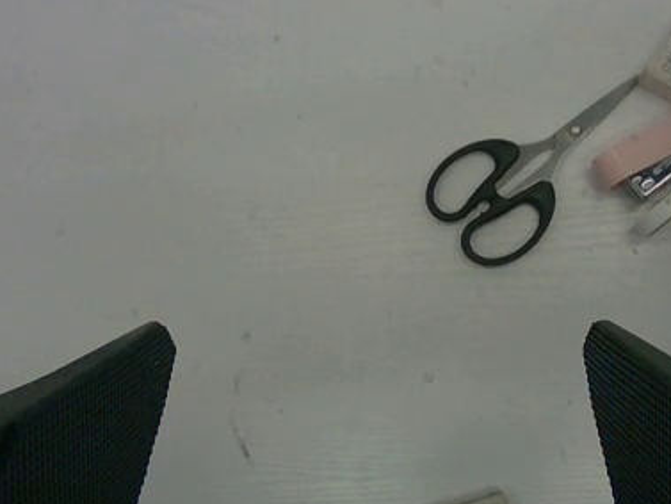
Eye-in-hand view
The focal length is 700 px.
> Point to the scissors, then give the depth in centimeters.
(x=501, y=186), 32 centimeters
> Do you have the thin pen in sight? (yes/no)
No
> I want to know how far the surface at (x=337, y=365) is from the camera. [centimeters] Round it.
33 centimeters or so.
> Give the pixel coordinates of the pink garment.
I can't find the pink garment in this picture.
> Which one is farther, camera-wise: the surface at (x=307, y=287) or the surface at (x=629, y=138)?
That's the surface at (x=307, y=287).
